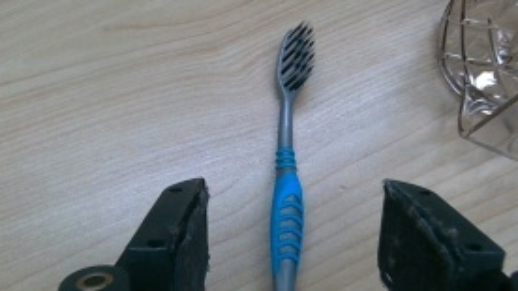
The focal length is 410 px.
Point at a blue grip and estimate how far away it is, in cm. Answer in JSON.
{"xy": [286, 199], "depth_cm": 15.3}
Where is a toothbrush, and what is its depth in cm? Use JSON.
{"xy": [295, 59], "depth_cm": 16.8}
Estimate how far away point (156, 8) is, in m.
0.196
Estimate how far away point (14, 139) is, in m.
0.178
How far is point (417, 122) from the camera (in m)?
0.173
